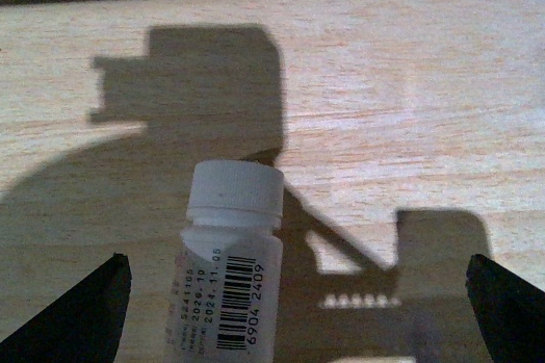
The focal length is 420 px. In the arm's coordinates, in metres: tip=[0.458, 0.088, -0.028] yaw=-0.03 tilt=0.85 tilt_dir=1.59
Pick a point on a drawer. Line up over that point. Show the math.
Drawer: at (430, 109)
Spot straight below the gripper: (291, 279)
Error right in the picture ≈ 0.045 m
Error up in the picture ≈ 0.055 m
Picture right, in the arm's axes = (cos(yaw), sin(yaw)) = (cos(-0.03), sin(-0.03)) = (1.000, -0.030)
Picture up, in the arm's axes = (-sin(yaw), cos(yaw)) = (0.030, 1.000)
Move = error right · picture right + error up · picture up = 0.045 · (1.000, -0.030) + 0.055 · (0.030, 1.000) = (0.047, 0.054) m
Target = tip + move = (0.458, 0.088) + (0.047, 0.054) = (0.505, 0.142) m
Distance to move = √(0.047² + 0.054²) = 0.072 m
Lined up before moving (within 0.02 m)? 0.072 ≥ 0.02, so no
